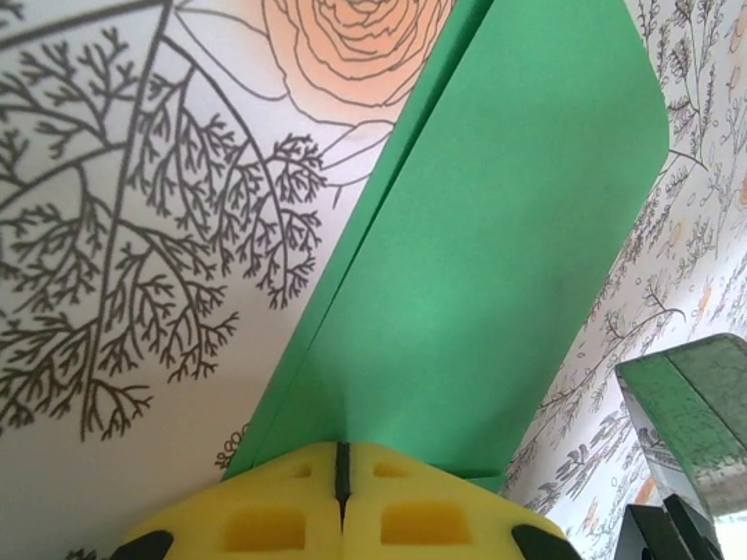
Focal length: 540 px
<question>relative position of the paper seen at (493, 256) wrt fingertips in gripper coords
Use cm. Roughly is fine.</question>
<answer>3 centimeters to the right, then 3 centimeters up, then 3 centimeters forward</answer>
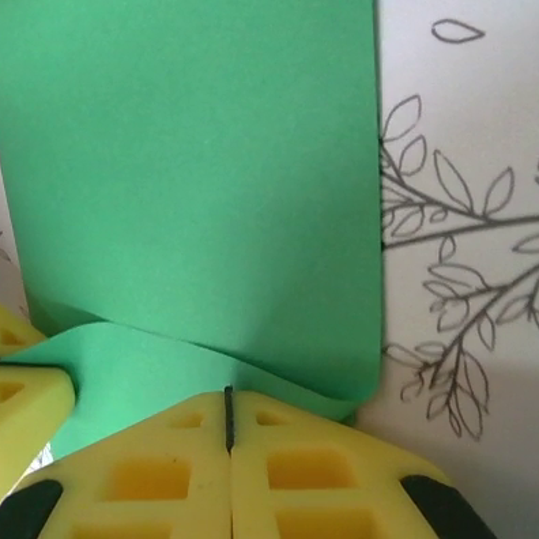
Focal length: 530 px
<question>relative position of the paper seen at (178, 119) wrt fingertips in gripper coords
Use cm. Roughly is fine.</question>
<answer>1 centimeter to the left, then 5 centimeters up, then 2 centimeters forward</answer>
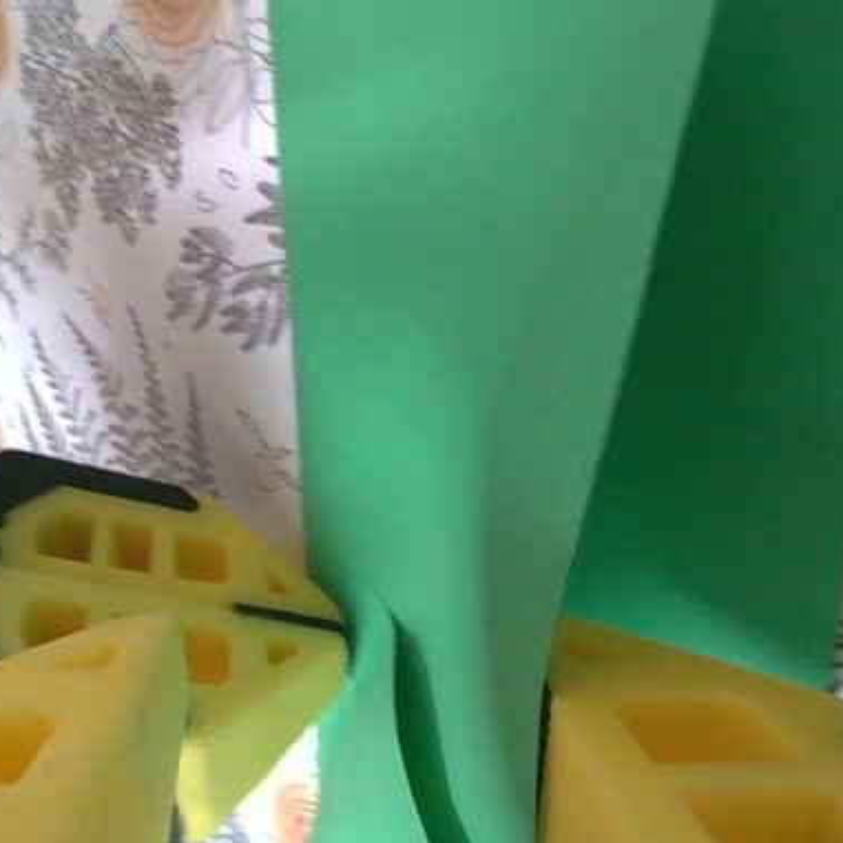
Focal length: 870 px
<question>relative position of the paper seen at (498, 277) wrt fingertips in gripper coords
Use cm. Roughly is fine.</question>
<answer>2 centimeters to the right, then 3 centimeters up, then 3 centimeters forward</answer>
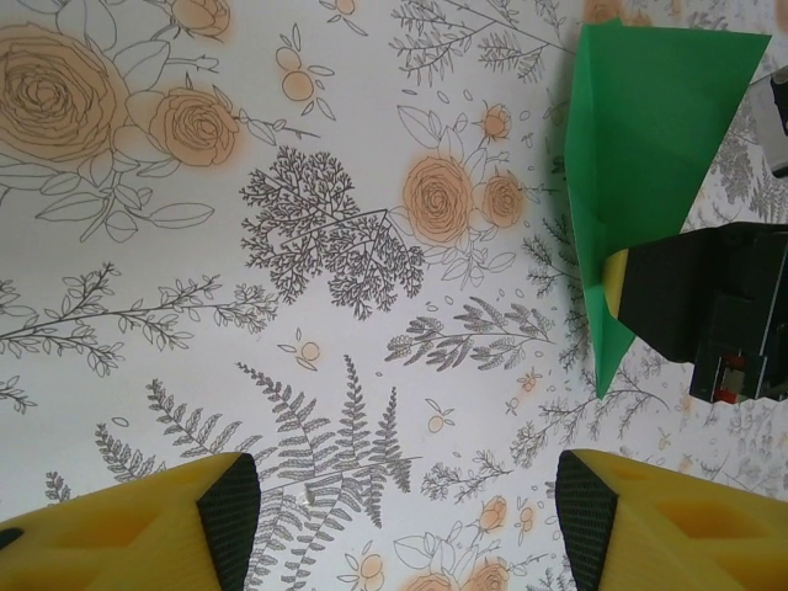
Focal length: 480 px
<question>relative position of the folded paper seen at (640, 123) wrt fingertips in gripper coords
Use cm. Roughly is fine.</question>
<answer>13 centimeters to the right, then 4 centimeters up, then 20 centimeters forward</answer>
